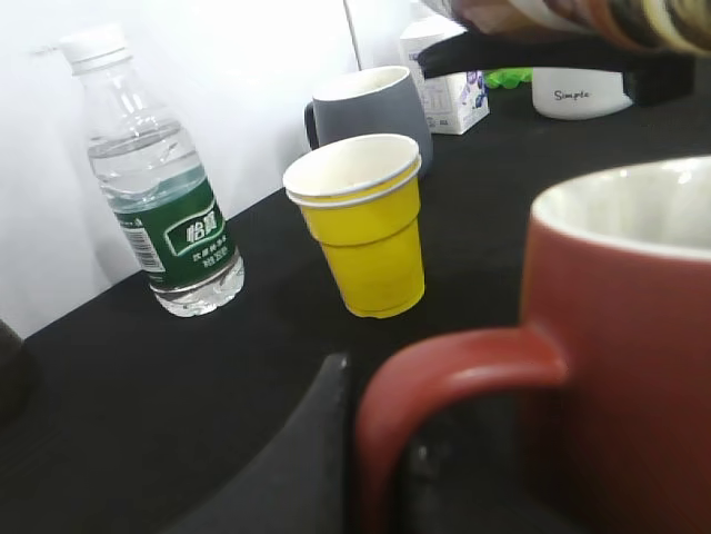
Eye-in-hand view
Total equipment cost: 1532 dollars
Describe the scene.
Several drink containers stand on a black surface in front of a pale wall. A red mug is close to the camera on the right, with stacked yellow cups, a clear bottle with a green label and a grey mug farther back. A carton and a white item marked "Simple" are in the background.
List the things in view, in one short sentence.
I can see a red mug, stacked yellow cups, a bottle with a green label, a grey mug, a carton and a white item with writing on it.
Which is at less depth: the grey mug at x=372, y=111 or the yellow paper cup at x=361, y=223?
yellow paper cup
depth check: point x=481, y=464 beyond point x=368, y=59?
nope
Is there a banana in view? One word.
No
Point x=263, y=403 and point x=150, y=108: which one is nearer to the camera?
point x=263, y=403
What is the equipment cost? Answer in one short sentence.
The equipment cost is 1532 dollars.
